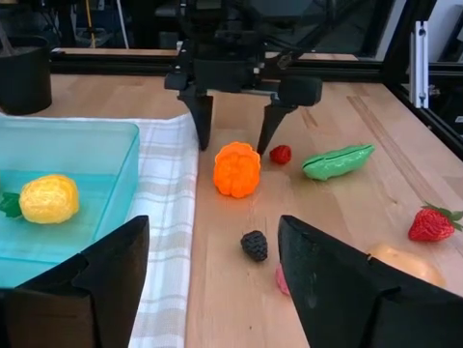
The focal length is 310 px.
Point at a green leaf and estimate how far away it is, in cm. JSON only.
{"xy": [9, 207], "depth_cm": 30.2}
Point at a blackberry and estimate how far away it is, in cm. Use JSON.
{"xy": [254, 242], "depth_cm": 27.6}
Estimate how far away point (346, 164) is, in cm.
36.3
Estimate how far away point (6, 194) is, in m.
0.31
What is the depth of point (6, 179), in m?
0.37
